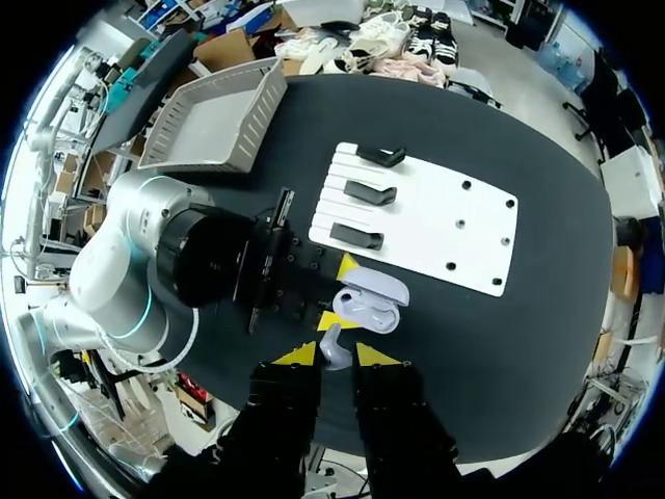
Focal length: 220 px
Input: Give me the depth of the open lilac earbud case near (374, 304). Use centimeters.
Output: Around 15.0 centimeters
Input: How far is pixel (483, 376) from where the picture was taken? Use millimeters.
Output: Around 258 millimeters
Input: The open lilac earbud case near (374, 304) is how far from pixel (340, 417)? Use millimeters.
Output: Around 277 millimeters
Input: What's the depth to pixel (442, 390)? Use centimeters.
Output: Around 27.1 centimeters
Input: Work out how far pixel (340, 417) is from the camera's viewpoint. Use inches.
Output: Around 11.8 inches
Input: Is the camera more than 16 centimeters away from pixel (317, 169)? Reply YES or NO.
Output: YES
